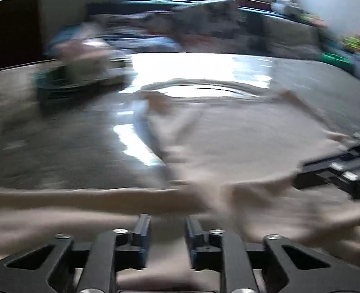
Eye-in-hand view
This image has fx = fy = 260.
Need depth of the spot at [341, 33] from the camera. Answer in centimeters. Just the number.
221.3
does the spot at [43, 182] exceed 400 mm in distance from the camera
no
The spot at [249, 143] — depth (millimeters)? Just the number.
322
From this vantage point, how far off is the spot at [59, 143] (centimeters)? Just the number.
28.9
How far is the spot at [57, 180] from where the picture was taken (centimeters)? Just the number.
23.8
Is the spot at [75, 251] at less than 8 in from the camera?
yes
